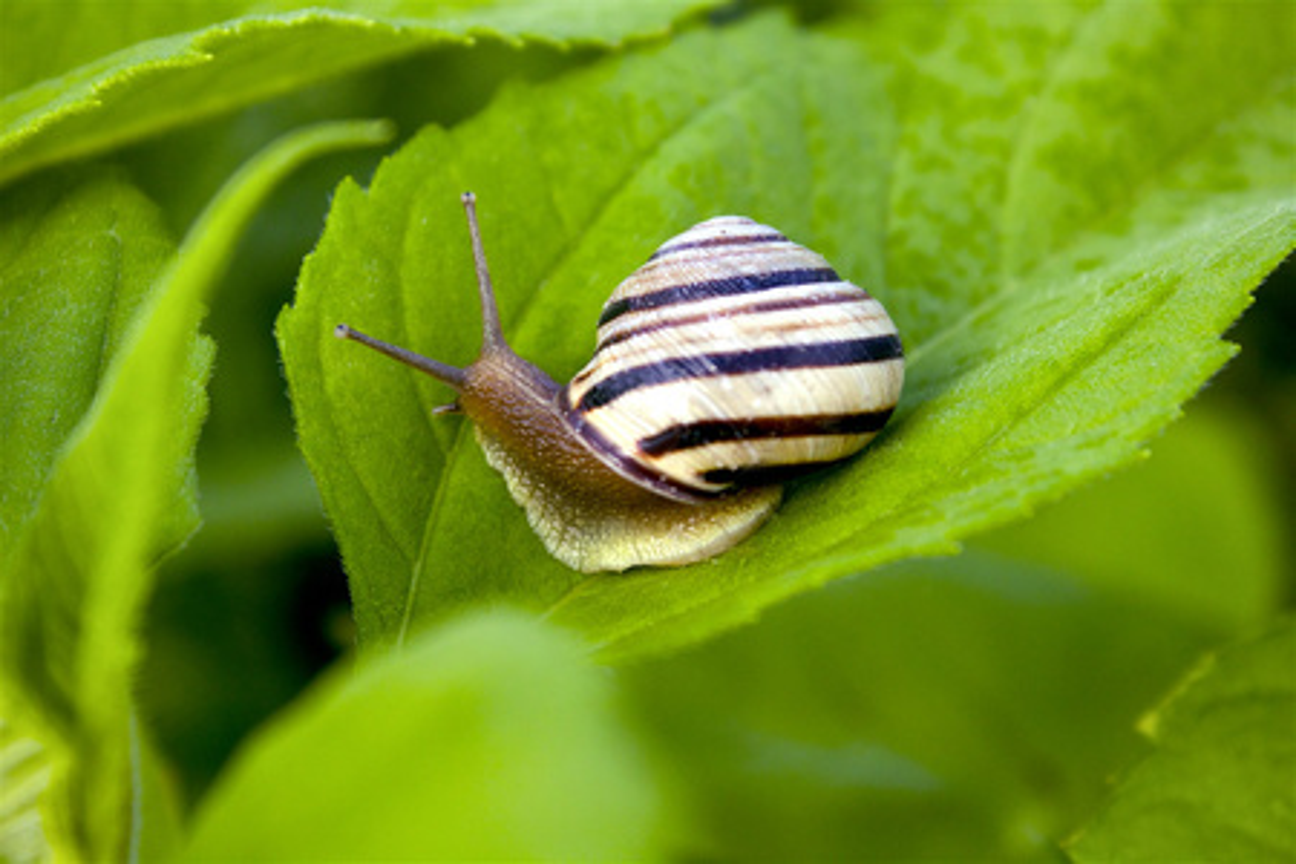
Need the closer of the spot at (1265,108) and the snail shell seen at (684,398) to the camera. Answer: The snail shell seen at (684,398) is the nearer one.
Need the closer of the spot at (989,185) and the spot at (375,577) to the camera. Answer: The spot at (375,577) is the nearer one.
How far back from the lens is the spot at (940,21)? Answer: Its depth is about 0.149 m.
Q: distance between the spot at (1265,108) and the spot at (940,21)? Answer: Roughly 0.026 m.
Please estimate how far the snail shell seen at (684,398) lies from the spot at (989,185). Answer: Approximately 0.032 m.
